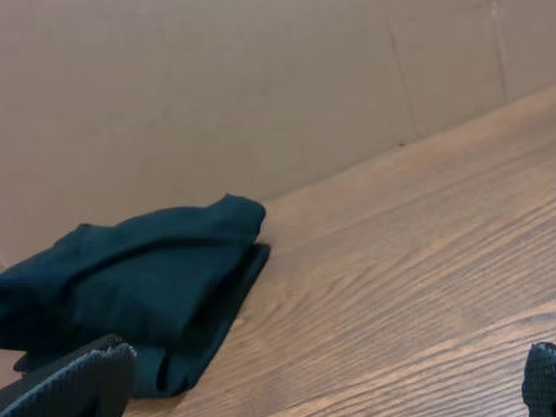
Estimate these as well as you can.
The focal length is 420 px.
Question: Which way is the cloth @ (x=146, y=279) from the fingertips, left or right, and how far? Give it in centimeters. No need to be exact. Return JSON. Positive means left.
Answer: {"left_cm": 16}

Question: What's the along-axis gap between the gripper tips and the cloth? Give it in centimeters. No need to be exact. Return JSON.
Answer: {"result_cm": 22}

